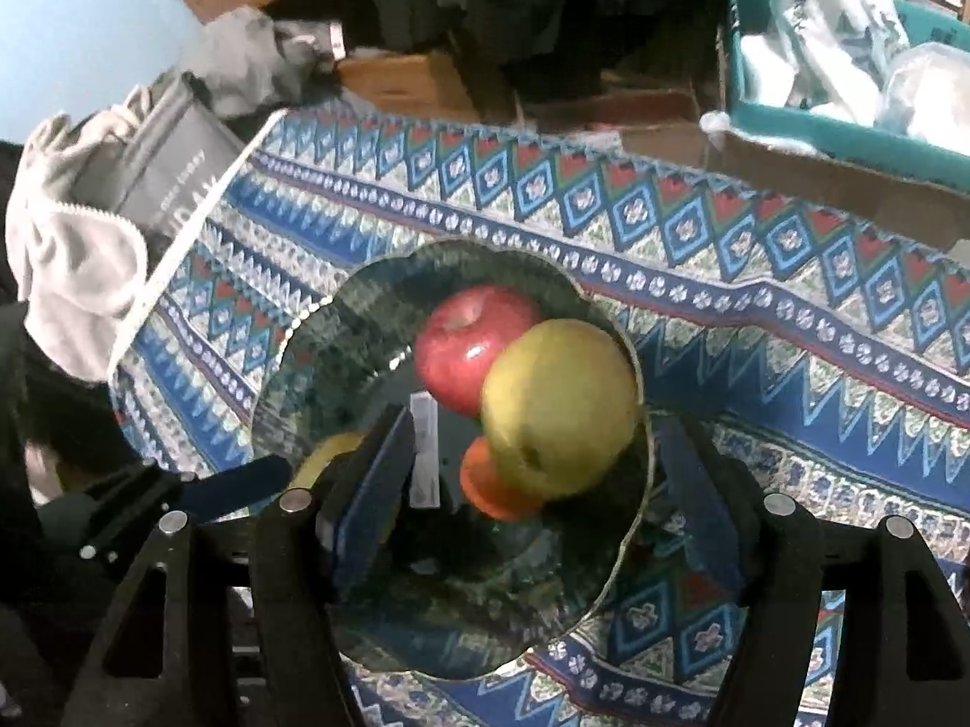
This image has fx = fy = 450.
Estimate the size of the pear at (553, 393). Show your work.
Physical size ≈ 6.3 cm
Edges: (524, 334), (598, 482)
Size in pixels = √((598 - 524)² + (482 - 334)²) = 165 px
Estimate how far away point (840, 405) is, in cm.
18.9
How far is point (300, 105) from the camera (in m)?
0.734
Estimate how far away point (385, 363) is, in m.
0.299
